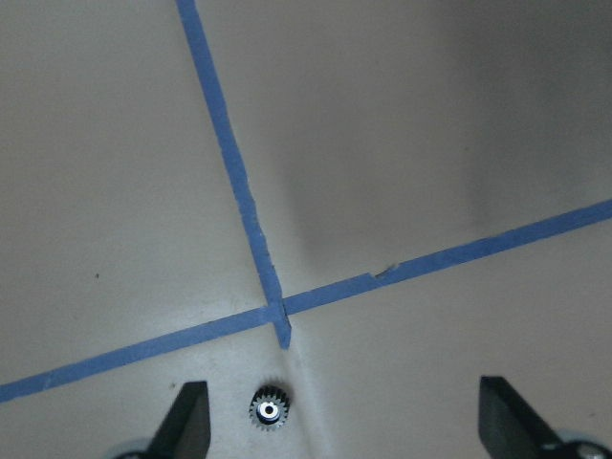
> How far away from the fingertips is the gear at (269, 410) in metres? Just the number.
0.107
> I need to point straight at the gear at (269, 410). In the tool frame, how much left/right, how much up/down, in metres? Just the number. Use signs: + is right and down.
(-0.034, 0.055)
